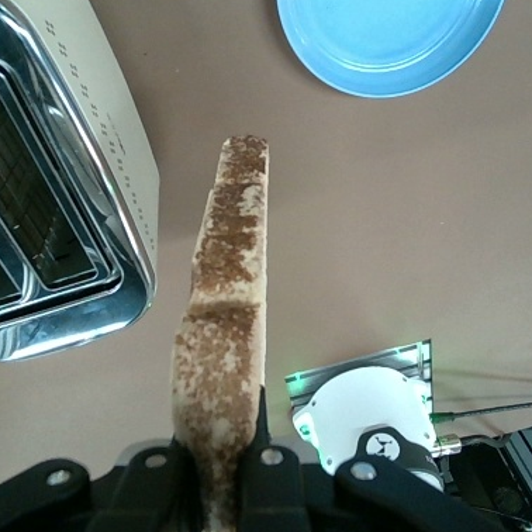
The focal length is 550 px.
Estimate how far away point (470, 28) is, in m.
0.48
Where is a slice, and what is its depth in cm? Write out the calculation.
Pixel: (225, 317)
Edges: (175, 336), (265, 339)
Span in the image = sqrt((265 - 175)**2 + (339 - 336)**2) = 90 px
Real span ~ 2.2 cm
Distance from the camera = focal length * real span / span in the image = 550 * 2.2 / 90 = 13.4 cm
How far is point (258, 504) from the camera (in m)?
0.09
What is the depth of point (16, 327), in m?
0.36
